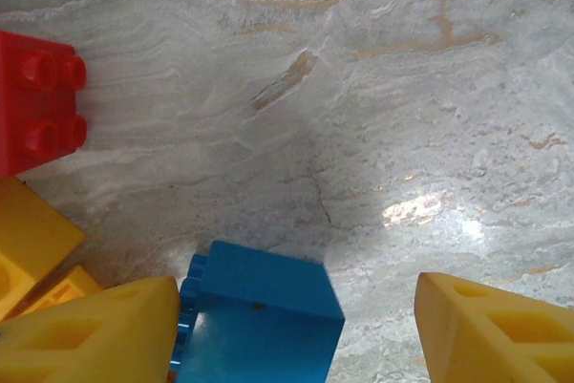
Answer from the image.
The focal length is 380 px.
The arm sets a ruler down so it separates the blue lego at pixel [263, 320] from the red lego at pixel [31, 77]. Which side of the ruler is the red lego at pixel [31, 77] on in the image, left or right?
left
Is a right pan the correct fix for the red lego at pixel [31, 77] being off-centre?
no
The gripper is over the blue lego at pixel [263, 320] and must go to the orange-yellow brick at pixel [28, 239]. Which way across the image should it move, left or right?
left
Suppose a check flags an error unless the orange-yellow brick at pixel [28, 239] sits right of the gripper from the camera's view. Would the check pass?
no
